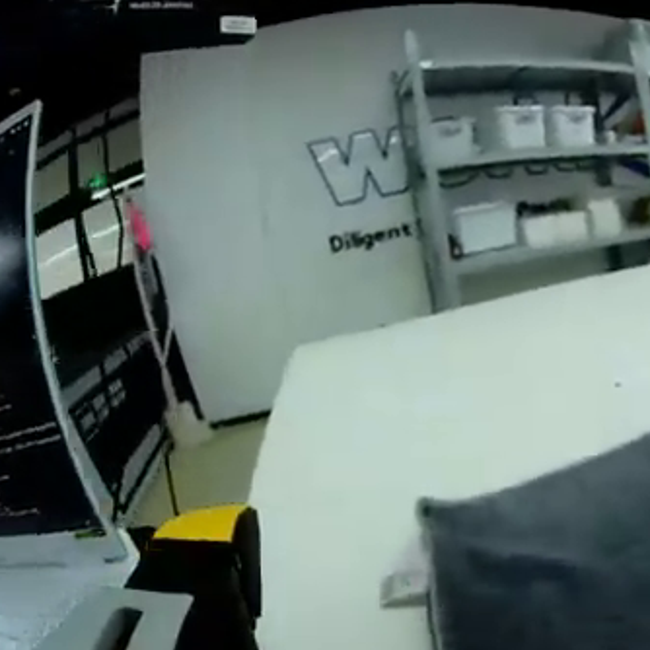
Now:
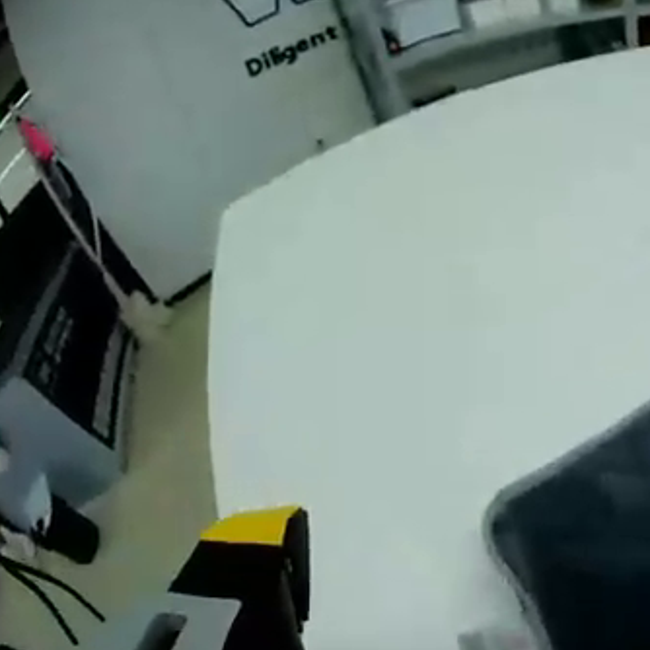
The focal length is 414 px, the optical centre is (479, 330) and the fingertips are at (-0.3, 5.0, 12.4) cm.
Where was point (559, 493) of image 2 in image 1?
[474, 508]
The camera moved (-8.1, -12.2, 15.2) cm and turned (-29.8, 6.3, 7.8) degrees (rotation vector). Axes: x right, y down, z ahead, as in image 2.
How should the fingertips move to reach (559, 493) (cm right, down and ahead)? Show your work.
Match in image 1: (474, 508)
Lens distortion: small
With the camera's turn undone = (474, 508) rotated by (29.8, -6.3, -7.8) degrees = (438, 285)
Parallax in y = 285 - 493 = -208 px
Pixels from centre = 285 - 330 = -45 px
Depth = (focal length · move down - pixels from centre · move ahead) / parallax = (414 · (-12.2) - (-45) · 15.2) / (-208) = (-5050.8 - (-684)) / (-208) = -4366.8 / (-208) = 21.0 cm
Right of the camera ≈ 4.3 cm
Down from the camera ≈ 8.9 cm
Offset = (right, down, depth) - fingertips = (4.3, 8.9, 21.0) - (-0.3, 5.0, 12.4) = (4.6, 3.9, 8.6) cm
Would the fingertips close on that exact spot? no
